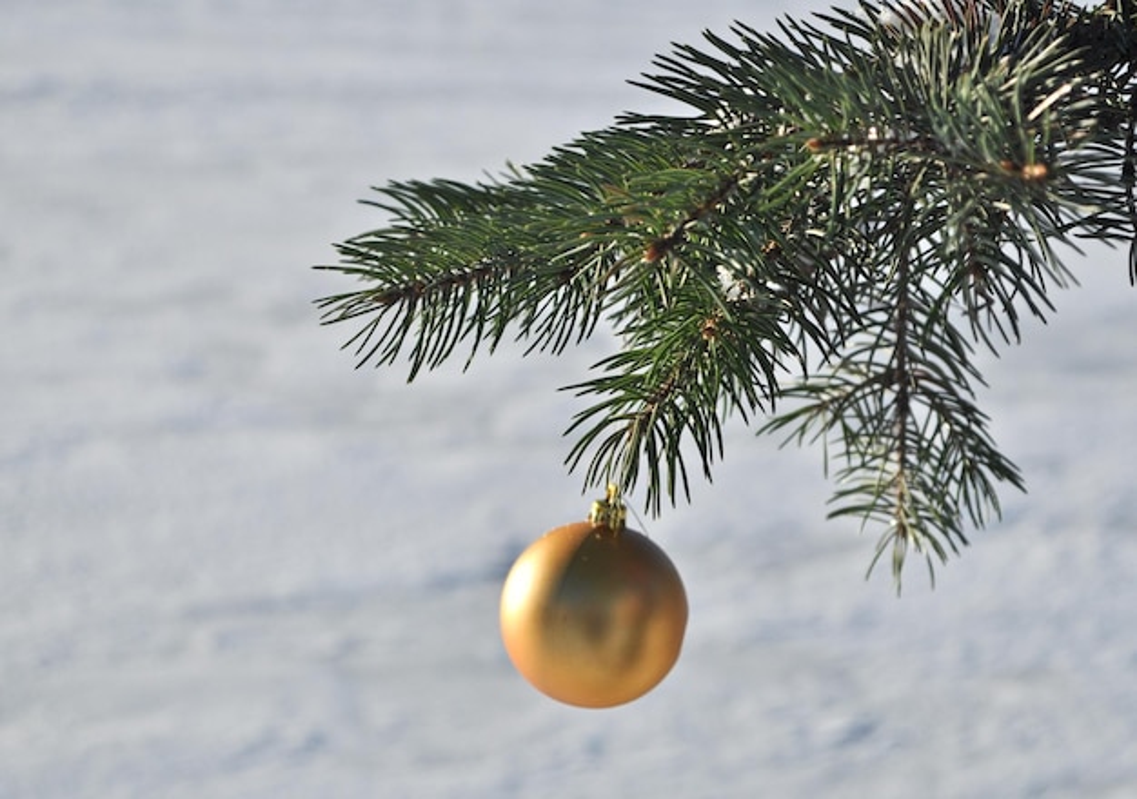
The shiny gold ornament is at a depth of 0.71 m.
Relative to the camera, the spot at pixel (856,247) sits at a depth of 0.68 m.
The spot at pixel (416,207) and the spot at pixel (856,247) sit about 0.14 m from each other.
In this image, the depth of the spot at pixel (416,207) is roughly 0.71 m.
The spot at pixel (660,594) lies at roughly 0.71 m from the camera.
